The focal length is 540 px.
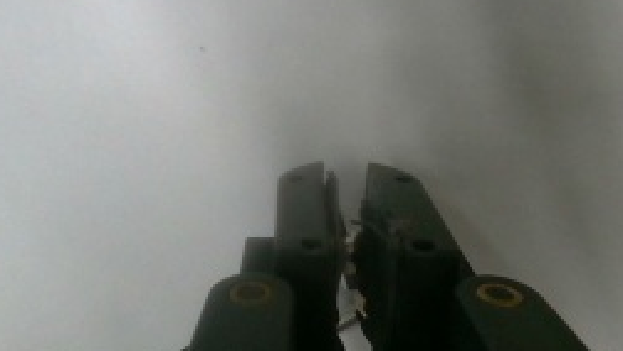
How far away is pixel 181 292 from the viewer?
0.129m

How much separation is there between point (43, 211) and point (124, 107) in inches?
1.24

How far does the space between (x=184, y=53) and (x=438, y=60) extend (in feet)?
0.187

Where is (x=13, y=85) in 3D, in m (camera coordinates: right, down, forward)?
(-0.067, -0.020, 0.117)

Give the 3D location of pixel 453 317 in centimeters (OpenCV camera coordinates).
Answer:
(1.9, 1.9, 7.2)

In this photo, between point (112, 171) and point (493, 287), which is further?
point (112, 171)

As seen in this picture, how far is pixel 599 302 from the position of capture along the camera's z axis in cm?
13.6

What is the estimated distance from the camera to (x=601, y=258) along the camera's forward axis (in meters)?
0.134

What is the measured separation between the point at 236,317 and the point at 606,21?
109 millimetres

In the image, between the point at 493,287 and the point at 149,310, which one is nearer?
the point at 493,287

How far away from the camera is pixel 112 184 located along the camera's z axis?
123 mm

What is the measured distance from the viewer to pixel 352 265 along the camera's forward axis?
0.094 m

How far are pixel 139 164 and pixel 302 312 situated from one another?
0.063m

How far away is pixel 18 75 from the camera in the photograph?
4.61 inches

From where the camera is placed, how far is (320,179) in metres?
0.098

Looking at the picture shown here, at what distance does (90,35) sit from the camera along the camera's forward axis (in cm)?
11.7

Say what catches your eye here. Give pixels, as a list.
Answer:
- small metal screw [349, 320]
